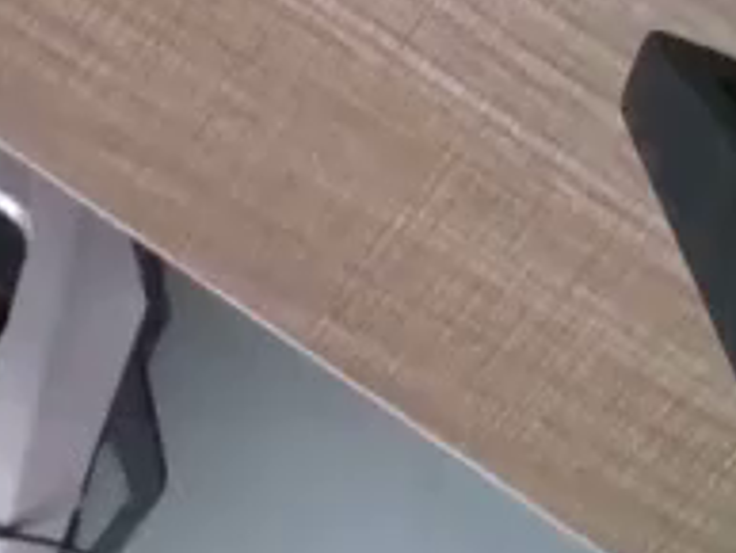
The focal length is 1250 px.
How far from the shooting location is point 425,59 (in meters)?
0.264

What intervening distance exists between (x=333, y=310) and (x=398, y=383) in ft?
0.069

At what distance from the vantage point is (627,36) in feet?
0.865

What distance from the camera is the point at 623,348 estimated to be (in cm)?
28.2

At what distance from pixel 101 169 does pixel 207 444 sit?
85.3cm

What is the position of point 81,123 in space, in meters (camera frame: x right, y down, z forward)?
(-0.061, -0.033, 0.265)

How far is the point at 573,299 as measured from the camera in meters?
0.279

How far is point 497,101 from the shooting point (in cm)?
26.7

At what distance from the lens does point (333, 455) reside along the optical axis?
1.104 m

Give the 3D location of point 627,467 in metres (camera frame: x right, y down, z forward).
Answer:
(0.051, 0.039, 0.289)

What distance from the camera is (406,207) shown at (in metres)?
0.272

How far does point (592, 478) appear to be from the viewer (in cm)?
29.0

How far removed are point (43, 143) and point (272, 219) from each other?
0.052 meters

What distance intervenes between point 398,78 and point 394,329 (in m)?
0.054

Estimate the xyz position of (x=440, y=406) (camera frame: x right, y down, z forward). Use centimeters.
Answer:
(1.4, 2.7, 28.5)

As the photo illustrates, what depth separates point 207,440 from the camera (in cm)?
109.8
